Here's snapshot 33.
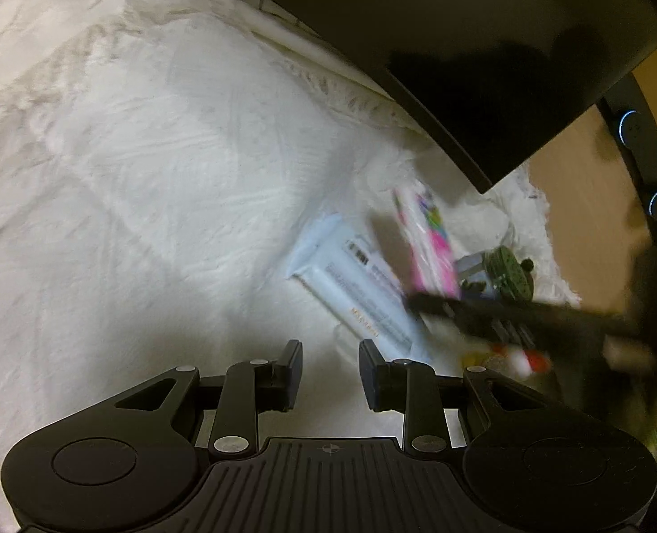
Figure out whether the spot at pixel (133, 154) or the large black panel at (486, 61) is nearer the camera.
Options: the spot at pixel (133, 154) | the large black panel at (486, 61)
the spot at pixel (133, 154)
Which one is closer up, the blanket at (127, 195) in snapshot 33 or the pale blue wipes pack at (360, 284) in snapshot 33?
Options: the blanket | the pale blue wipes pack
the blanket
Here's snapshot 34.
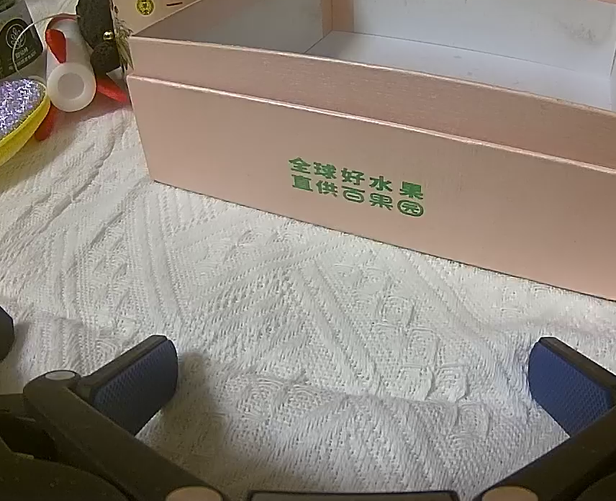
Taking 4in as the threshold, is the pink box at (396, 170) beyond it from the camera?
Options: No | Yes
Yes
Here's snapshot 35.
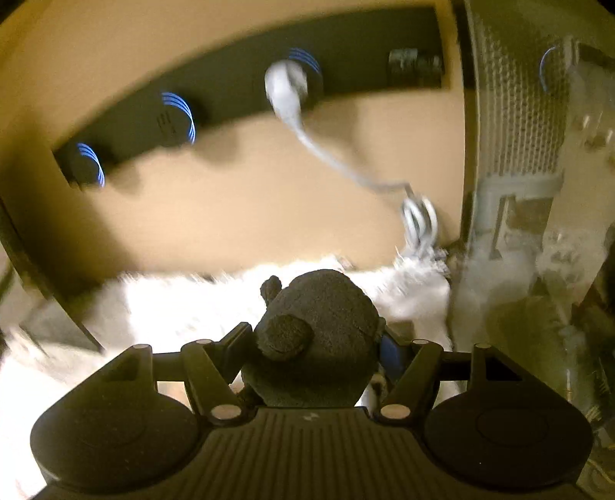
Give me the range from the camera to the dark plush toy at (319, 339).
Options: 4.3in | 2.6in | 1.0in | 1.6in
4.3in
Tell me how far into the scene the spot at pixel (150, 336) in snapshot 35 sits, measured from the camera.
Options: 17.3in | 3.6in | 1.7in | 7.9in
17.3in
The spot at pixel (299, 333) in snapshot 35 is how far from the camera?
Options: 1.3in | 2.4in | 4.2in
4.2in
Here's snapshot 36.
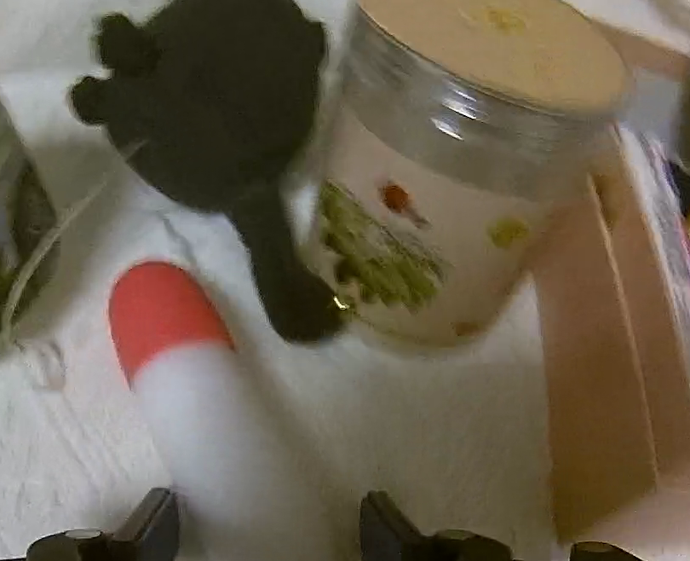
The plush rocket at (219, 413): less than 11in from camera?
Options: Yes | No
Yes
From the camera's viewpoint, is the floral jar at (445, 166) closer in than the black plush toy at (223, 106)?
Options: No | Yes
Yes
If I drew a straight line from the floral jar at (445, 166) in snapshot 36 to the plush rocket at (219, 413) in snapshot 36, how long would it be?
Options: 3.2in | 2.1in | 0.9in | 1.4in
3.2in
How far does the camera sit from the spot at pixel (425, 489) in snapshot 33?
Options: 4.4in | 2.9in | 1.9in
1.9in
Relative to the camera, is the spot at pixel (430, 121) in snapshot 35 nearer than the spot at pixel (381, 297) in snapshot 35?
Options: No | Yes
Yes
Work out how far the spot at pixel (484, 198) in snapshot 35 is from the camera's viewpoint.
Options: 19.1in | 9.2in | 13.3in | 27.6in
9.2in
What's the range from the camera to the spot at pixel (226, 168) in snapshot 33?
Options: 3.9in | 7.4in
7.4in
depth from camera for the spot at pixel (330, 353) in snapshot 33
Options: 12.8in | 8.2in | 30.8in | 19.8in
8.2in
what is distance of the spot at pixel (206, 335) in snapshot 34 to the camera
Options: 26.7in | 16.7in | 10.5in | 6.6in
6.6in
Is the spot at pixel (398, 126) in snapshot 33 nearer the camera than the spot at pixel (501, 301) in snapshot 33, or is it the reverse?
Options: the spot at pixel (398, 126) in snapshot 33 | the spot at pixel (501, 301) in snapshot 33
the spot at pixel (501, 301) in snapshot 33
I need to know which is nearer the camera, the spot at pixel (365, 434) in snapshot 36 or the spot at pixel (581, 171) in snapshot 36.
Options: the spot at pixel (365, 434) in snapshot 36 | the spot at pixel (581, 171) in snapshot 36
the spot at pixel (581, 171) in snapshot 36
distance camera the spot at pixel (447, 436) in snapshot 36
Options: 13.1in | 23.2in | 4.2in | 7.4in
7.4in
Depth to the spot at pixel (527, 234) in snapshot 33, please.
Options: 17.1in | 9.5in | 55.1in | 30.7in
17.1in
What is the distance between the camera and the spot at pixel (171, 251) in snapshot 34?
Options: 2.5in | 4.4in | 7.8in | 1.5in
7.8in
